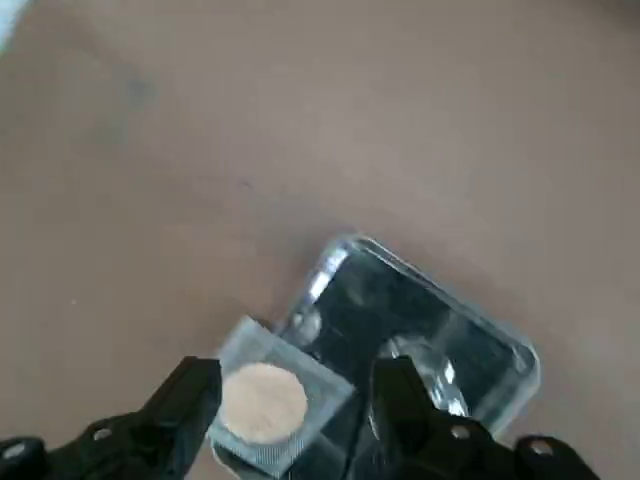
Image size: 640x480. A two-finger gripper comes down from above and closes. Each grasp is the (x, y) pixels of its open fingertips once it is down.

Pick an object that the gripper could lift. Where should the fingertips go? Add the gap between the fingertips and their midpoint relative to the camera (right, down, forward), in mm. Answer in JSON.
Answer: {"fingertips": [[441, 304], [465, 281]], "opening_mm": 29, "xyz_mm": [114, 43, 338]}

